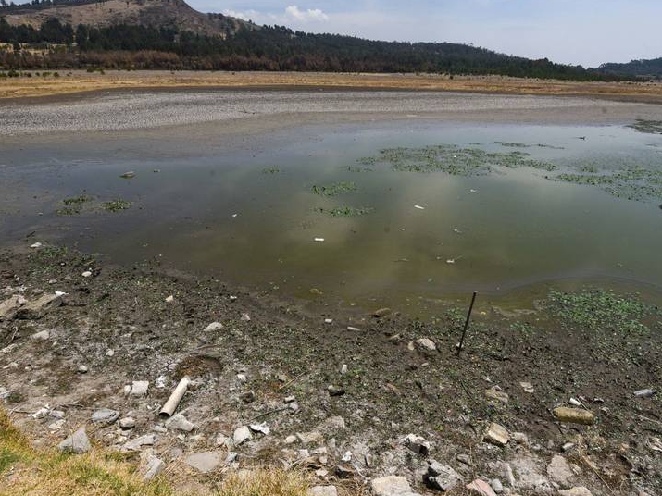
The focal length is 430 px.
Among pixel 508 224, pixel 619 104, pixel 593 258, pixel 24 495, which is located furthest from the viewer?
pixel 619 104

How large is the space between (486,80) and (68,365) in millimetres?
79102

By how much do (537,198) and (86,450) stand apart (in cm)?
1539

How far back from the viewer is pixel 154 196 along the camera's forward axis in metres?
14.8

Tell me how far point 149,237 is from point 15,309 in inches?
165

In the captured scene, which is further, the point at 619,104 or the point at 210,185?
the point at 619,104

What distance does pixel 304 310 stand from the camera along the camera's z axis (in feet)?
26.7

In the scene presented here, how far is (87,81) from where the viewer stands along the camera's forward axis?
47443 mm

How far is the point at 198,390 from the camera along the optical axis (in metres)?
5.86

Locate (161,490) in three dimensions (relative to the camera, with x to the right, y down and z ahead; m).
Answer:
(-1.59, 2.30, 4.06)

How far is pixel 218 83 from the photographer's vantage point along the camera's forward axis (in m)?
53.8

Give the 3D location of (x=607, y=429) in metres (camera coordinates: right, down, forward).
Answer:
(3.61, 2.37, 5.31)

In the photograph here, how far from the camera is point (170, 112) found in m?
31.8

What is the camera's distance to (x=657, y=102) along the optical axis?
56.3m

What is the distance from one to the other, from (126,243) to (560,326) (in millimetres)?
10148

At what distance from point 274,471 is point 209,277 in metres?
5.66

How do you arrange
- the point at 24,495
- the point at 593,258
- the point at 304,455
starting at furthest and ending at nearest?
1. the point at 593,258
2. the point at 304,455
3. the point at 24,495

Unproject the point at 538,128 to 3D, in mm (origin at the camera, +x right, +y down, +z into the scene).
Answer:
(15724, -9061, 31572)

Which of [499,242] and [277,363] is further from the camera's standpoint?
[499,242]

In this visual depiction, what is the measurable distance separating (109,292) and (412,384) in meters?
6.09

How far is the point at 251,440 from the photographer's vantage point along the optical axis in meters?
5.05

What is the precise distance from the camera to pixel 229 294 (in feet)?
28.3

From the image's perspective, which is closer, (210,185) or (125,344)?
(125,344)
